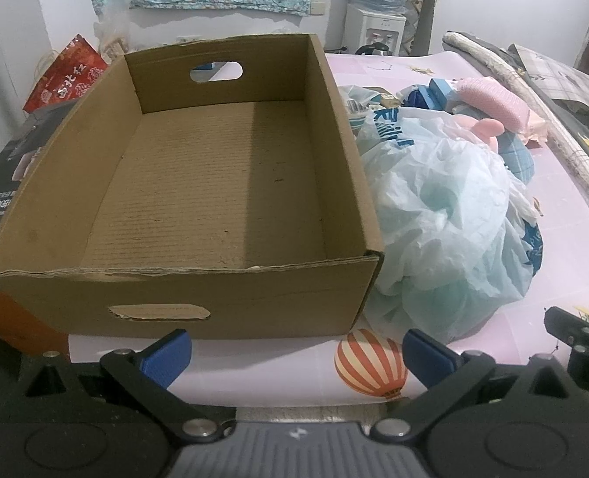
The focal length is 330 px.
**Who's closer to the camera, the cardboard box at x=206, y=185 or the spot at x=157, y=137? Answer in a sentence.**
Of the spot at x=157, y=137 and the cardboard box at x=206, y=185, the one nearer the lens is the cardboard box at x=206, y=185.

**what is distance of the spot at x=481, y=180 to the camera
(in centimetres) No need to be exact. Answer in a sentence.**
The camera sees the spot at x=481, y=180 at a depth of 25 cm.

**Estimate how far the spot at x=157, y=137 lies from the cardboard box at x=206, y=185 in the physical scene. (in centimetres) No need to be exact. Answer in a sentence.**
Measured in 3D, the distance from the cardboard box at x=206, y=185 to the spot at x=157, y=137 is 14 cm.

**Can you tell me whether the spot at x=464, y=17 or the spot at x=140, y=140 is closer to the camera? Answer in a sentence.**
Looking at the spot at x=464, y=17 and the spot at x=140, y=140, what sits nearer the lens is the spot at x=140, y=140.

